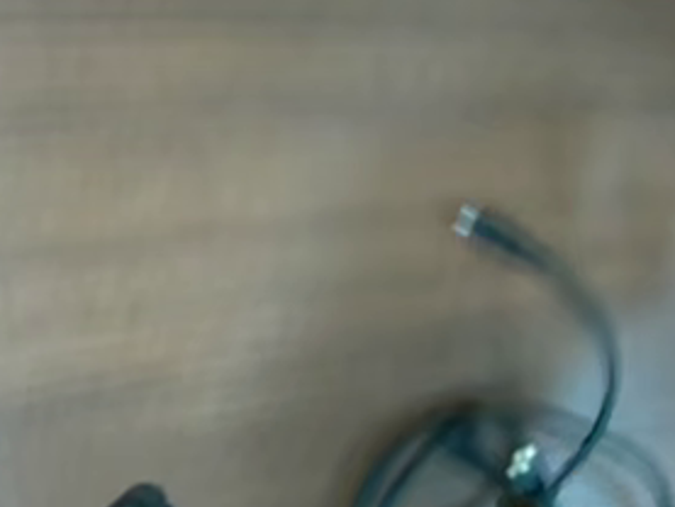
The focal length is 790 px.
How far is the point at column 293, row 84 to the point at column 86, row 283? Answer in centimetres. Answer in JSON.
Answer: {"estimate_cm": 13.8}
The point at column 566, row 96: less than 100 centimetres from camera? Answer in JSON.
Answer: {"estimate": true}
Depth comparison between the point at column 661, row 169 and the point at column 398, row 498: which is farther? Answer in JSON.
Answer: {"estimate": "point at column 661, row 169"}
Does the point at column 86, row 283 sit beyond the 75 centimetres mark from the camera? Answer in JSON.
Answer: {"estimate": false}
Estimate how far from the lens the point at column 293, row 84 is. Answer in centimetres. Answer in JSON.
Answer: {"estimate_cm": 38.4}
